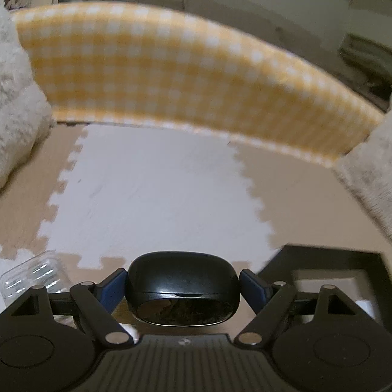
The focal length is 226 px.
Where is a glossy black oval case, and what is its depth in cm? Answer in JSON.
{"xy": [183, 291], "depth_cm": 12.1}
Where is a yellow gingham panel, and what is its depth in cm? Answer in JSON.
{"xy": [184, 75], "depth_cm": 32.5}
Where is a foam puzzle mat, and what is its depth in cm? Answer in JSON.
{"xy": [154, 187], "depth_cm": 30.6}
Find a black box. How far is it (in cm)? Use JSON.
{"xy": [320, 256], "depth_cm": 21.5}
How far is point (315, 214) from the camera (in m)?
0.36
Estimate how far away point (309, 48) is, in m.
1.19
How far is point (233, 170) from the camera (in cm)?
37.9
